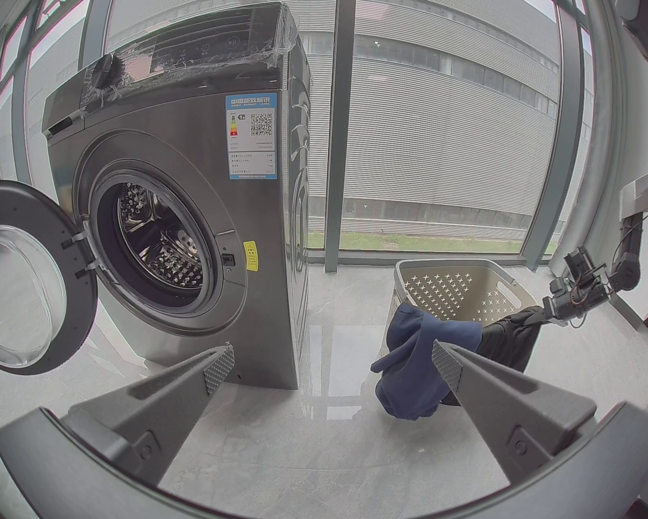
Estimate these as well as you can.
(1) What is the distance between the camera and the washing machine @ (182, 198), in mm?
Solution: 290 mm.
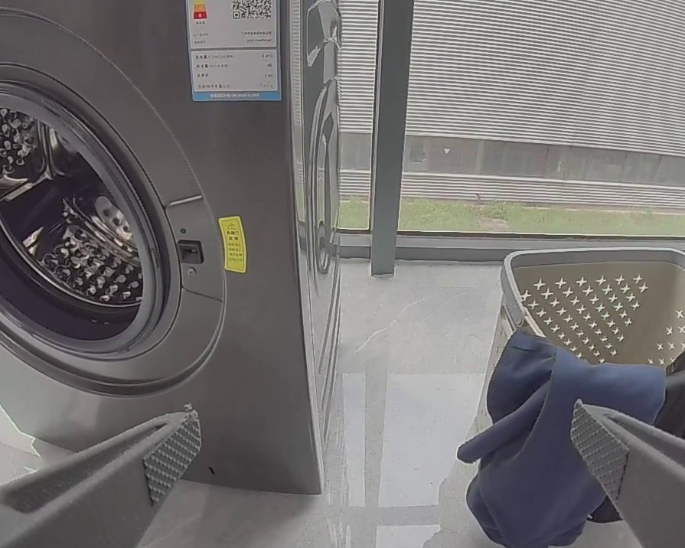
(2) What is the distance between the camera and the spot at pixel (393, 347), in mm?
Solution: 899 mm.
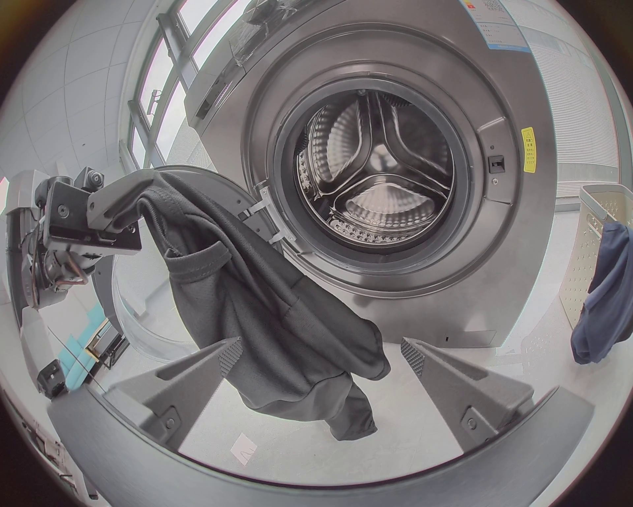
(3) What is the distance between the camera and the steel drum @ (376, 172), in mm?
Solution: 467 mm.
